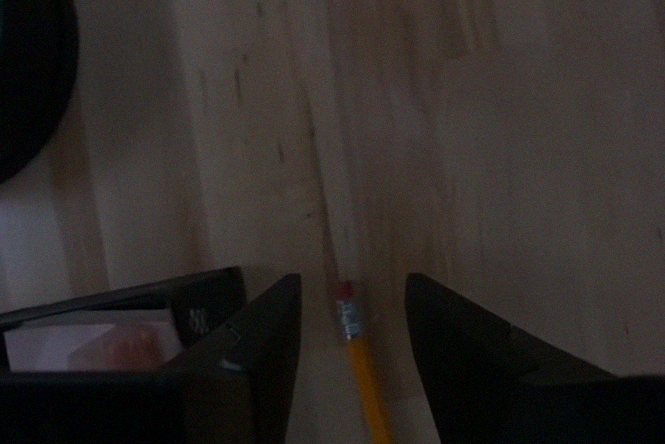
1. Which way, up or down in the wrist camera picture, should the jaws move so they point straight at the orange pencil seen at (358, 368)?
Down
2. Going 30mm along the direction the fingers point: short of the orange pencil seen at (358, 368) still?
No
